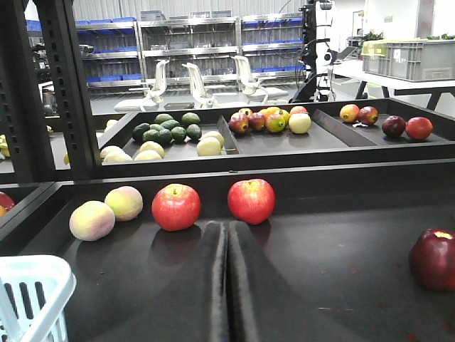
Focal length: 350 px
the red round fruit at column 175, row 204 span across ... 9.6 centimetres
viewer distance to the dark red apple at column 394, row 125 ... 120.6 centimetres
